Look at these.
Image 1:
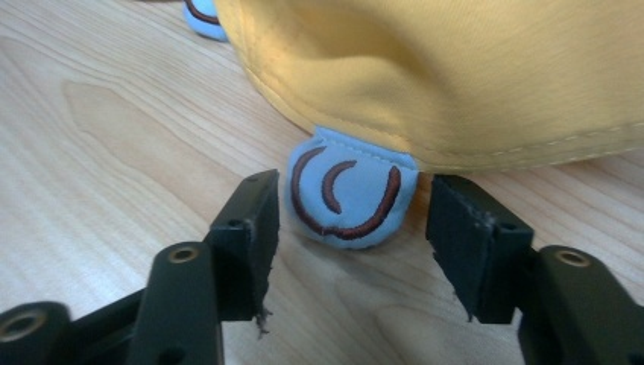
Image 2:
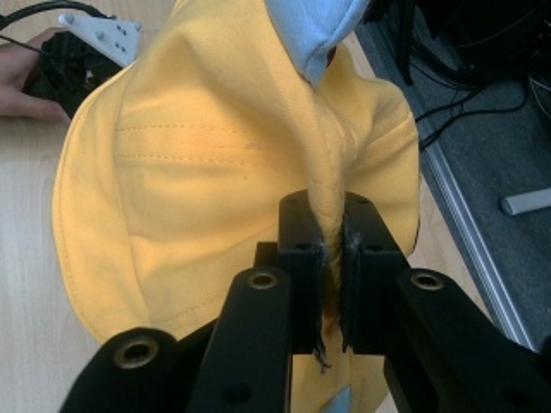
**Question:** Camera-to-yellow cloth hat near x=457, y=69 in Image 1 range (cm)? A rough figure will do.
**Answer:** 7 centimeters

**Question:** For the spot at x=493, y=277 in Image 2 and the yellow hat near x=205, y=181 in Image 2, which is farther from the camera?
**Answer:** the spot at x=493, y=277 in Image 2

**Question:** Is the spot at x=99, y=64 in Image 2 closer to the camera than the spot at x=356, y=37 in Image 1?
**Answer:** no

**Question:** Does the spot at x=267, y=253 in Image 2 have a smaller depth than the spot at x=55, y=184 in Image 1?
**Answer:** yes

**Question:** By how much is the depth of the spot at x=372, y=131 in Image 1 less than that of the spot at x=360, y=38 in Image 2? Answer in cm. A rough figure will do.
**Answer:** 140 centimeters

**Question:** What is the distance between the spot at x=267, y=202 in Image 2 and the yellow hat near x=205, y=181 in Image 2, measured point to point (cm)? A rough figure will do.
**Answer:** 2 centimeters

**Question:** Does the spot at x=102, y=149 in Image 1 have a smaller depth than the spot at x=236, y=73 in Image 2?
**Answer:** no

